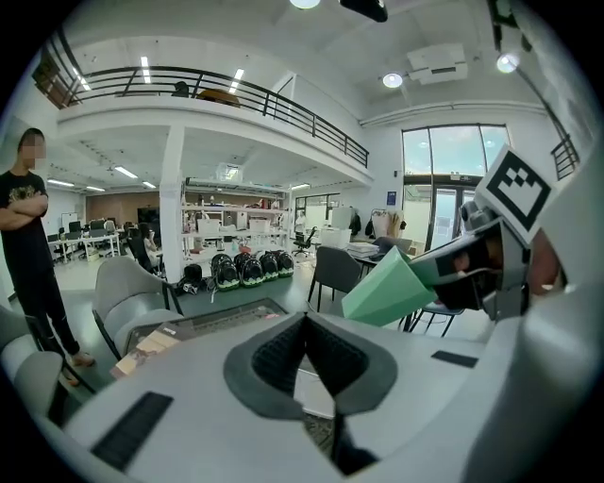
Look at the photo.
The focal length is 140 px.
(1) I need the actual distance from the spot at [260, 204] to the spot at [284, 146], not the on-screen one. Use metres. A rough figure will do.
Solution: 1.19 m
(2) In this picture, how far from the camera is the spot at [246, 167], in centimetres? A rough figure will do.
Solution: 392 cm
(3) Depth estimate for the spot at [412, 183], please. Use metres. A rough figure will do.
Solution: 3.57 m
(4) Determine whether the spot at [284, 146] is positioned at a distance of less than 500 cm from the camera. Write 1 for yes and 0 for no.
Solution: 1
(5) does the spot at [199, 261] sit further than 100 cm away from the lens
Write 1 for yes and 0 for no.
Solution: 1
